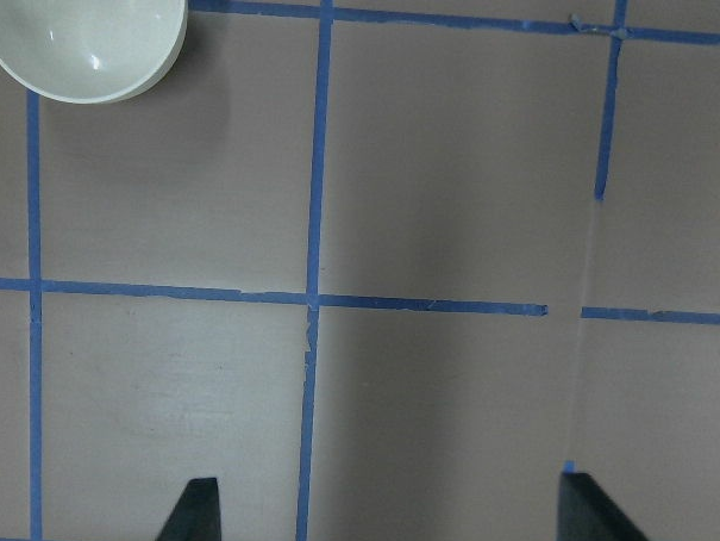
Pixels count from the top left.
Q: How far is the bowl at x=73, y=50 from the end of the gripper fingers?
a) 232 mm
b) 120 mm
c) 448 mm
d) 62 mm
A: c
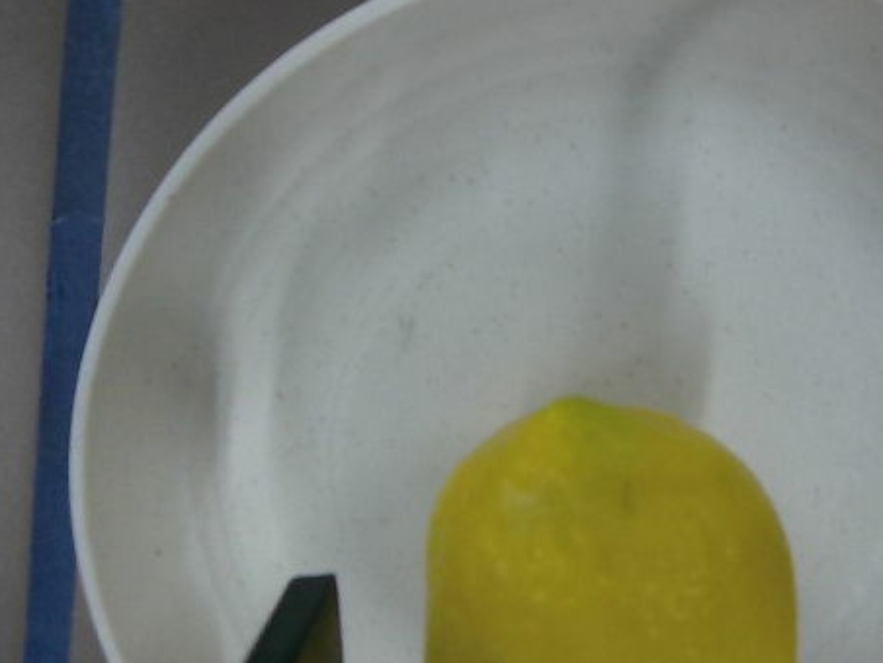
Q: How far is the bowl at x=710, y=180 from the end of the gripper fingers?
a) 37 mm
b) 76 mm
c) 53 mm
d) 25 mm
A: b
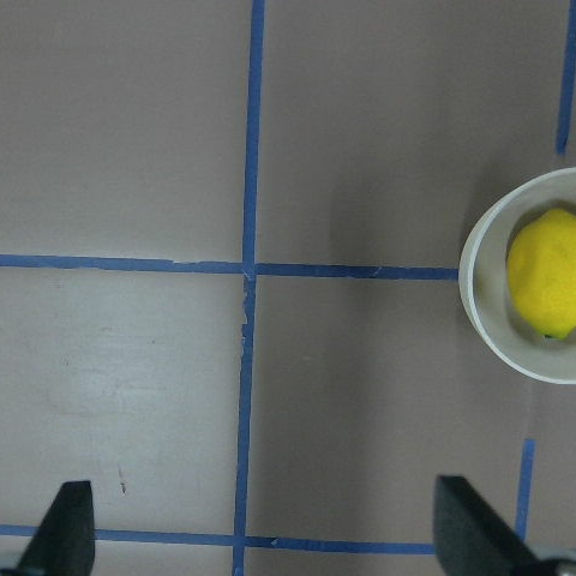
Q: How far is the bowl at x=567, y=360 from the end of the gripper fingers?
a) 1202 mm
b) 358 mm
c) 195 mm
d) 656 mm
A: b
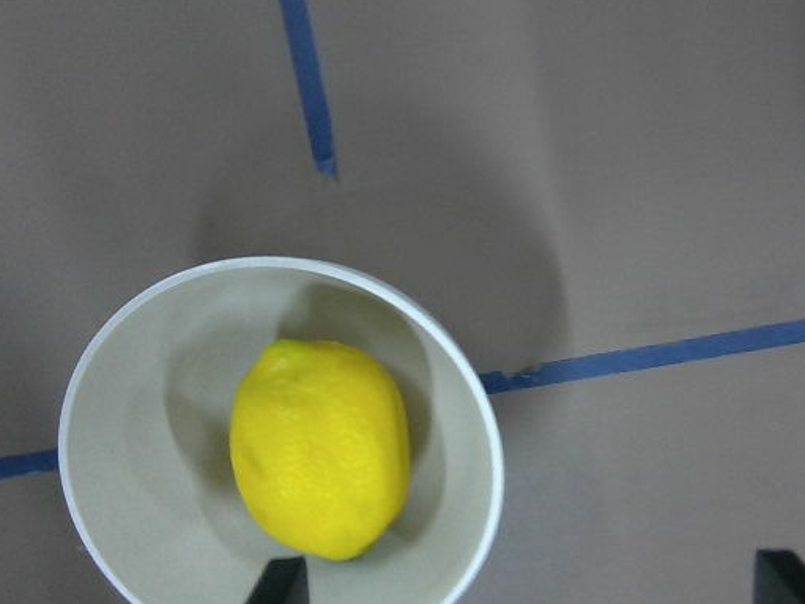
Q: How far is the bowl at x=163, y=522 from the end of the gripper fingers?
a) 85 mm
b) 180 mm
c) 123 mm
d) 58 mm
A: b
